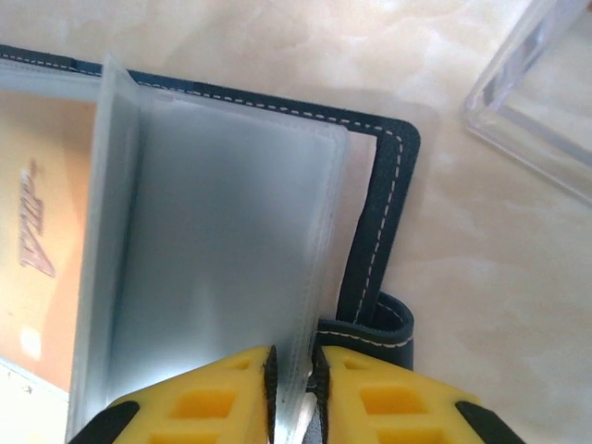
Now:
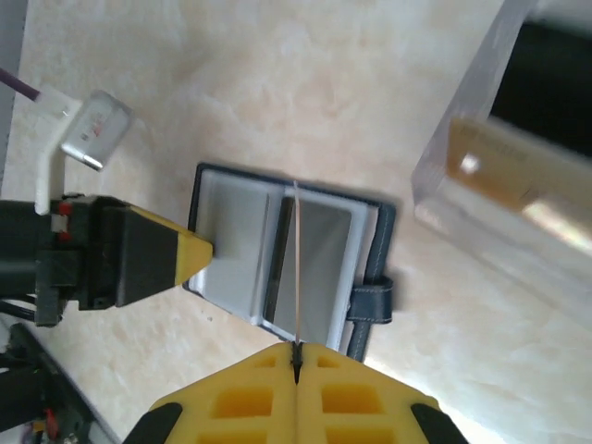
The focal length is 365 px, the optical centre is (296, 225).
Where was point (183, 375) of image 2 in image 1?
out of view
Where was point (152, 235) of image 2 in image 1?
out of view
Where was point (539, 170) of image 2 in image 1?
out of view
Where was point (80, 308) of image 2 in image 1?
out of view
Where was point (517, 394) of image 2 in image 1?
out of view
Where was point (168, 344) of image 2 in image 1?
out of view
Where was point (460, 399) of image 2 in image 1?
out of view
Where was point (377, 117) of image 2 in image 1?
out of view
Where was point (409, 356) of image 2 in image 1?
out of view
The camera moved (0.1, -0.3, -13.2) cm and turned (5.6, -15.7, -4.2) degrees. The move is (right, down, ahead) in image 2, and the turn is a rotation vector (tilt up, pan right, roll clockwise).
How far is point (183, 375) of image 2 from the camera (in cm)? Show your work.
Same point in image 1: out of view, so can't triangulate
Estimated depth ≈ 30.3 cm
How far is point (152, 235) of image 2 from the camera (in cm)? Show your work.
Same point in image 1: out of view, so can't triangulate
Estimated depth ≈ 21.6 cm
